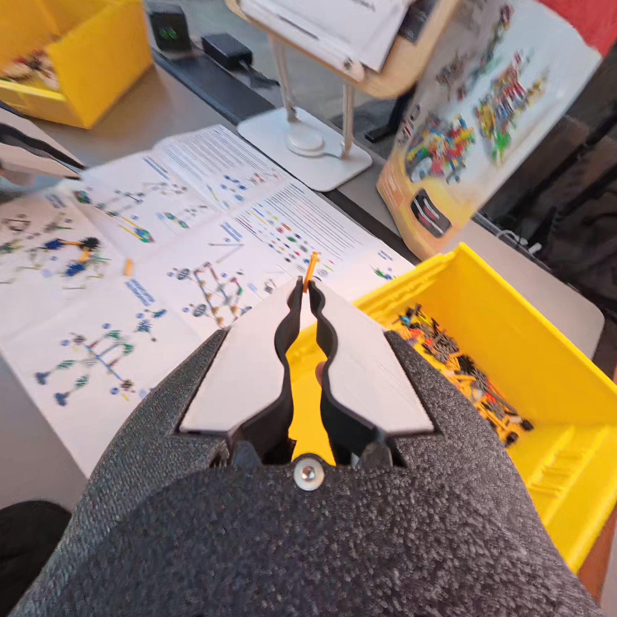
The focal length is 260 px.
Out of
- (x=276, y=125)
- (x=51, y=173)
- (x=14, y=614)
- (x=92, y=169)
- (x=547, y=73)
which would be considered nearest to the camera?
(x=14, y=614)

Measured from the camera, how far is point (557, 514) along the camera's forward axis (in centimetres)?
18.9

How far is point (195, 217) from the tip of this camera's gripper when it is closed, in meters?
0.30

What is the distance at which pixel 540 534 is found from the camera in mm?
47

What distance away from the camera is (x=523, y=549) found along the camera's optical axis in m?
0.04

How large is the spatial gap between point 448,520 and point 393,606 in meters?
0.02

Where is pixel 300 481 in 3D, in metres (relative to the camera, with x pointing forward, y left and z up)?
(0.052, 0.002, -0.035)

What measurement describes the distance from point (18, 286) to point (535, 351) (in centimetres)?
55.8

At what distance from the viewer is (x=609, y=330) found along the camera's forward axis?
386mm

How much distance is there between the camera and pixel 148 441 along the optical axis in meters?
0.06

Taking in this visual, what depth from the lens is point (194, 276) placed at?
32.9cm

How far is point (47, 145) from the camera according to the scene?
0.31 meters

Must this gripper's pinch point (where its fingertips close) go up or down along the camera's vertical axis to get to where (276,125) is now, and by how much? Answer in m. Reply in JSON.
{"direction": "up", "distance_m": 0.344}

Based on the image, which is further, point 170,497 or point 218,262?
point 218,262

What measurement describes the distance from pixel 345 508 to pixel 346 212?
428mm

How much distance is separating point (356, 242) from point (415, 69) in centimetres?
20.2

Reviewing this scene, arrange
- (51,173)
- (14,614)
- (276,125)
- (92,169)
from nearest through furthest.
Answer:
1. (14,614)
2. (51,173)
3. (92,169)
4. (276,125)

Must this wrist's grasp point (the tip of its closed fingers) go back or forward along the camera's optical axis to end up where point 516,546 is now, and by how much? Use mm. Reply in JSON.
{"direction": "back", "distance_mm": 107}

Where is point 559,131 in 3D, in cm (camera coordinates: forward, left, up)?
(233.5, -226.8, 159.3)

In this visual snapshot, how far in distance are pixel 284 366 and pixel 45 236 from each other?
0.42 m

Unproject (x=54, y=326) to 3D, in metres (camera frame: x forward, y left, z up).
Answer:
(0.277, 0.272, -0.019)

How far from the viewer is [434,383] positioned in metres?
0.08

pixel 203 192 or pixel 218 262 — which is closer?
pixel 218 262

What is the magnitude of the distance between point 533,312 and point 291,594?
30.7 cm

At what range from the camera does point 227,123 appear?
0.49 m

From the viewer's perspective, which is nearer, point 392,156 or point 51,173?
point 51,173

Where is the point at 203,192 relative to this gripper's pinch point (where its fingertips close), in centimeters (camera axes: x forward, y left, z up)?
(24.3, 16.1, 16.2)
